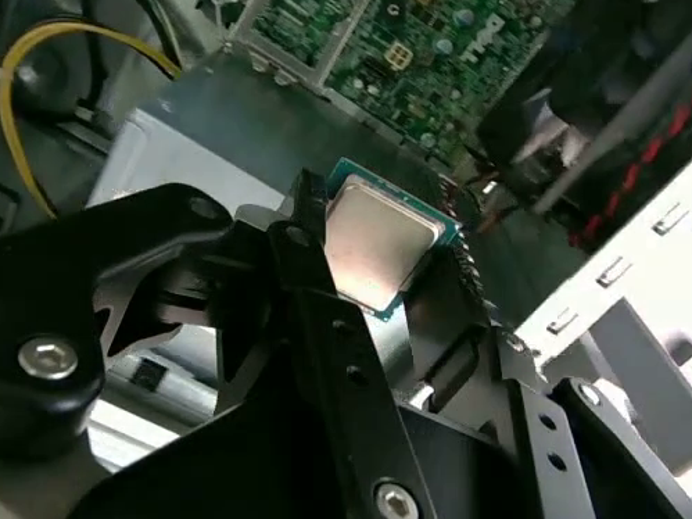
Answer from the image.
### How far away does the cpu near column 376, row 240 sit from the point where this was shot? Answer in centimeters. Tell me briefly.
14.8 cm.

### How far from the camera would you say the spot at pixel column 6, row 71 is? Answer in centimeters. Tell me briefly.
Maybe 22.7 cm.

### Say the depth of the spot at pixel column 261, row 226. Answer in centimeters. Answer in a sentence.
I'd estimate 12.2 cm.

